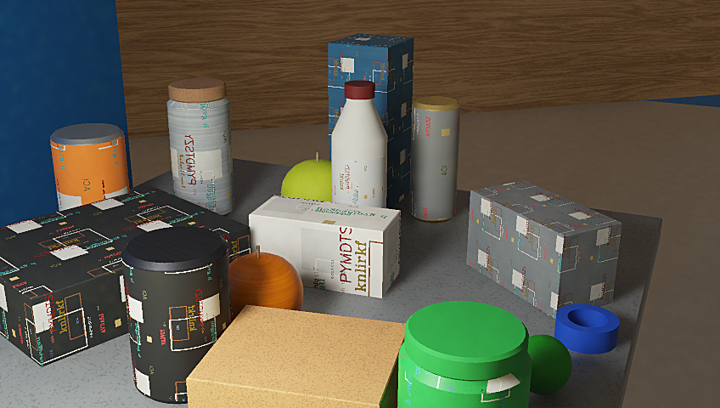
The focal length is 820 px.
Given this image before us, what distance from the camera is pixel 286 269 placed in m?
0.661

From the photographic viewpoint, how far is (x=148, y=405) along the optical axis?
0.583 meters

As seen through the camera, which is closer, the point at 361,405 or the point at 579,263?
the point at 361,405

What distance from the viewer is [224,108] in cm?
89.0

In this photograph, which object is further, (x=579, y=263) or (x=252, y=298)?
(x=579, y=263)

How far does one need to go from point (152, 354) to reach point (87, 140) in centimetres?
33.7

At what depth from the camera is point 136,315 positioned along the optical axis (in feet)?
1.857

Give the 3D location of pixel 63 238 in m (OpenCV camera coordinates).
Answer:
(-0.260, 0.030, 0.719)

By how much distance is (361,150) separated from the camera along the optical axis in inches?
31.09

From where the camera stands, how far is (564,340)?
66.2 cm

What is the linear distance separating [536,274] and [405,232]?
20.4cm

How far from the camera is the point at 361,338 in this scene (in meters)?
0.573

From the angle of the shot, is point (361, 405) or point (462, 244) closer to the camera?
point (361, 405)

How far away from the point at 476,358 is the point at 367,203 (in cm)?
37.1

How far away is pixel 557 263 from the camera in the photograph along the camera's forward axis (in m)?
0.693

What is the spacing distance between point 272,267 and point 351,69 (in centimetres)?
32.6

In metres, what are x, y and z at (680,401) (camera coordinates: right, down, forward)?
(0.775, 0.477, 1.986)
